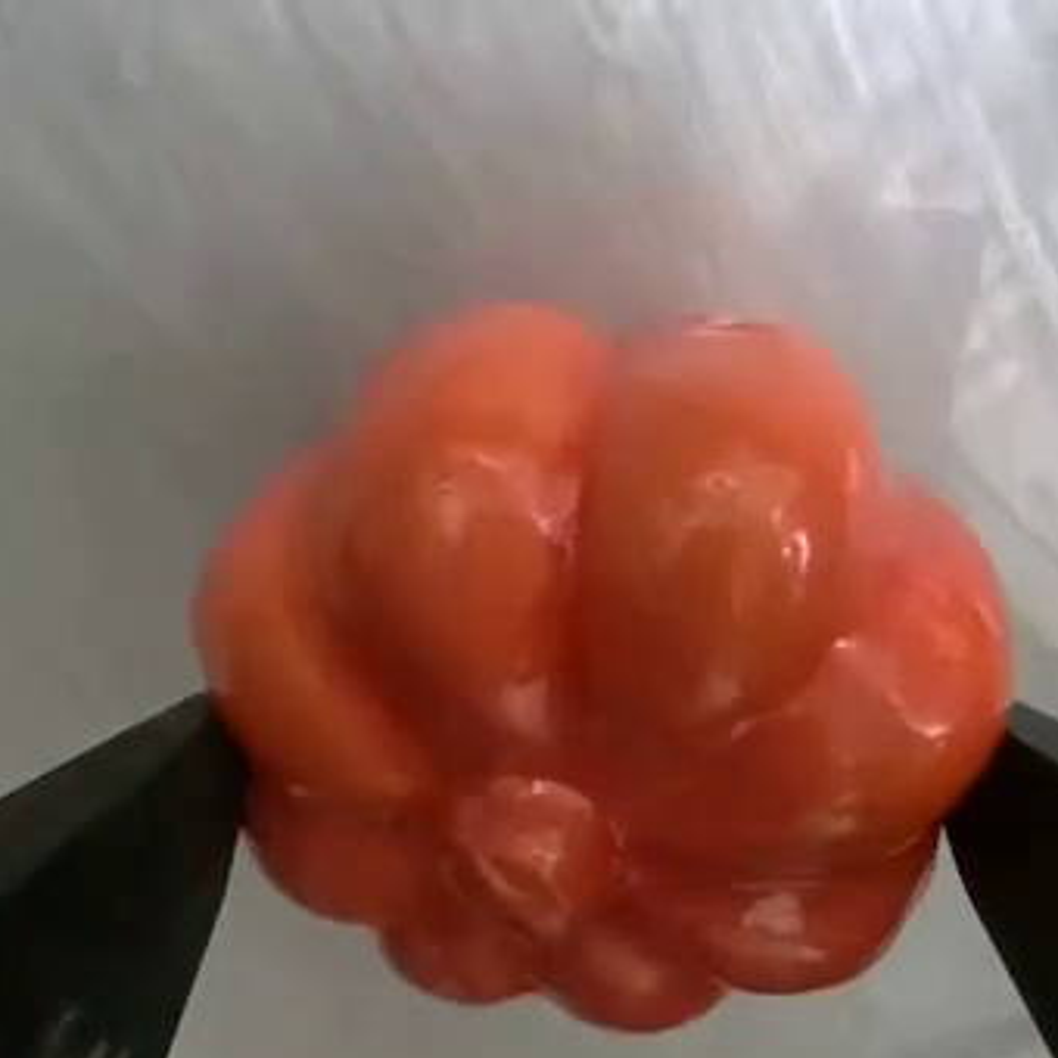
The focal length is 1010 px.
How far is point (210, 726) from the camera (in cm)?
9.5
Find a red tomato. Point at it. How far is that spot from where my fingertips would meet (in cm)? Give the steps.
Where the fingertips would meet: at (587, 740), depth ≈ 10.9 cm
Red tomato: at (602, 636), depth ≈ 8.2 cm
Ahead = object depth - fingertip depth = 8.2 - 10.9 = -2.7 cm
Right of the fingertips ≈ -0.1 cm
Down from the fingertips ≈ -1.3 cm
Total distance = √(ahead² + right² + down²) = √((-2.7)² + (-0.1)² + (-1.3)²) = 3.0 cm
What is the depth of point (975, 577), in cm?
8.9
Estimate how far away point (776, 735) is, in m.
0.08
